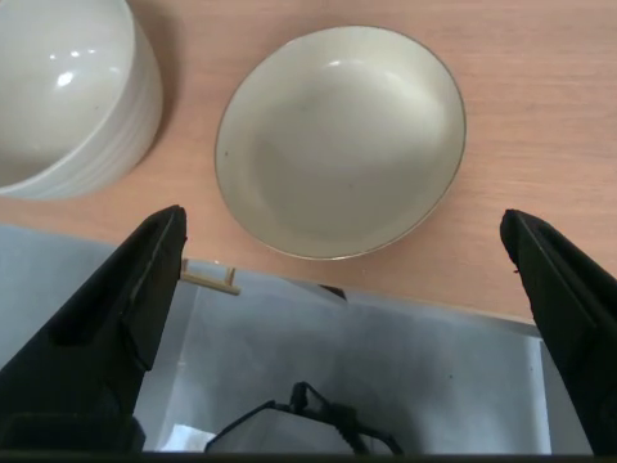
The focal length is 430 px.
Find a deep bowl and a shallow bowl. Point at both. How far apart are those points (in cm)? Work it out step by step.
Deep bowl: pixel (41, 95), depth ~ 30.3 cm
Shallow bowl: pixel (343, 142), depth ~ 26.5 cm
Gap across the image ~ 21.8 cm
Depth gap = 30.3 - 26.5 = 3.8 cm
Straight-line distance = sqrt(gap across the image**2 + depth gap**2) = sqrt(21.8**2 + 3.8**2) = 22.1 cm
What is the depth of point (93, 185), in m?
0.253
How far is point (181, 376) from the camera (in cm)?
108.0
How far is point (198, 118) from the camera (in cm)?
29.7
